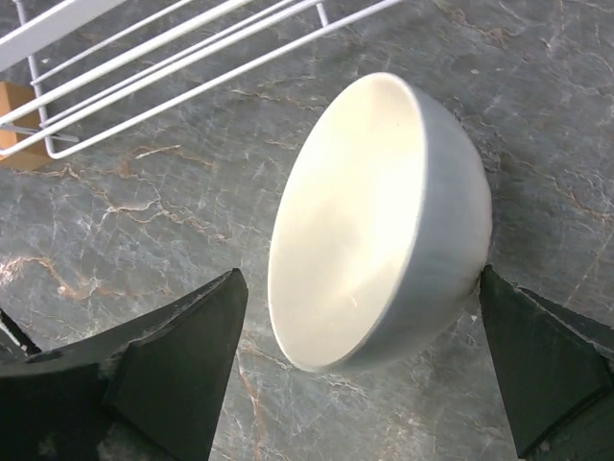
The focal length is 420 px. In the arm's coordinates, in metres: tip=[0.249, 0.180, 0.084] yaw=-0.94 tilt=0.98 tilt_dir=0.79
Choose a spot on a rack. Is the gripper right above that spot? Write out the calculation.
Rack: at (41, 29)
Going straight down, the gripper lands at: (386, 275)
Offset right in the picture ≈ -0.106 m
Offset up in the picture ≈ 0.086 m
Picture right, in the arm's axes = (cos(yaw), sin(yaw)) = (cos(-0.94), sin(-0.94)) = (0.590, -0.808)
Picture up, in the arm's axes = (-sin(yaw), cos(yaw)) = (0.808, 0.590)
Move = offset right × picture right + offset up × picture up = -0.106 × (0.590, -0.808) + 0.086 × (0.808, 0.590) = (0.007, 0.136) m
New position = tip + move = (0.249, 0.180) + (0.007, 0.136) = (0.256, 0.316) m
Distance to move = √(0.007² + 0.136²) = 0.136 m
Lined up (within 0.02 m)? 0.136 ≥ 0.02, so no
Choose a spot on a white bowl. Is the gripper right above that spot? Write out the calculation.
White bowl: at (384, 221)
Going straight down, the gripper lands at: (386, 275)
Offset right in the picture ≈ -0.001 m
Offset up in the picture ≈ 0.026 m
Picture right, in the arm's axes = (cos(yaw), sin(yaw)) = (cos(-0.94), sin(-0.94)) = (0.590, -0.808)
Picture up, in the arm's axes = (-sin(yaw), cos(yaw)) = (0.808, 0.590)
Move = offset right × picture right + offset up × picture up = -0.001 × (0.590, -0.808) + 0.026 × (0.808, 0.590) = (0.020, 0.016) m
New position = tip + move = (0.249, 0.180) + (0.020, 0.016) = (0.269, 0.196) m
Distance to move = √(0.020² + 0.016²) = 0.026 m
Lined up (within 0.02 m)? 0.026 ≥ 0.02, so no
